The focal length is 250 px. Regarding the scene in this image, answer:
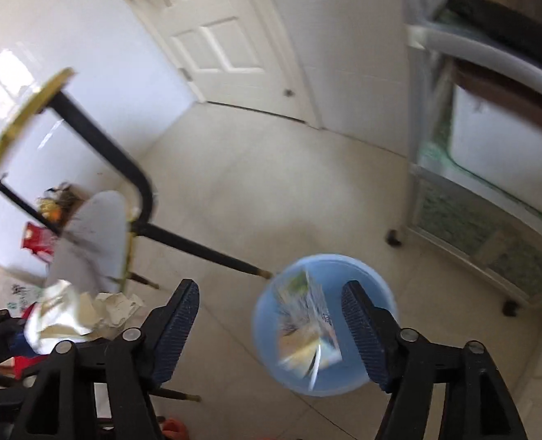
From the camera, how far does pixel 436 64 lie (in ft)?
0.631

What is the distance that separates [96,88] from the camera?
95.7cm

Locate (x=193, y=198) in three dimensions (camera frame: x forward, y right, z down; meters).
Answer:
(0.985, -0.310, -0.088)

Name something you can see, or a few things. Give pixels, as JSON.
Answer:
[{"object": "blurred printed wrapper", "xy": [306, 324]}]

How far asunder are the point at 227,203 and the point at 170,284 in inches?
13.94

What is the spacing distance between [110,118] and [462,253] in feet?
5.192

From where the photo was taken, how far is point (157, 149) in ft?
4.317

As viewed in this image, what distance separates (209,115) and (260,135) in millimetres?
434

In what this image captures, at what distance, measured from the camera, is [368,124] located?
2.344 feet

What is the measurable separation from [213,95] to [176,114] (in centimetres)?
30.7

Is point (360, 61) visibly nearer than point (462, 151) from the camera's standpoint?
No

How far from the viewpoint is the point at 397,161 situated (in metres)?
0.726

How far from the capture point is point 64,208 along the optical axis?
1.003 m

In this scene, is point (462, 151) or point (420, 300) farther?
point (420, 300)

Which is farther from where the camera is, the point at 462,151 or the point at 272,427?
the point at 272,427

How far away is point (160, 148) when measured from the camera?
1310 mm

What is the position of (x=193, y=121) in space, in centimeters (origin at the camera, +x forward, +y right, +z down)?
(130.3, -43.2, -55.5)

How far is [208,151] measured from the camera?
1104 mm
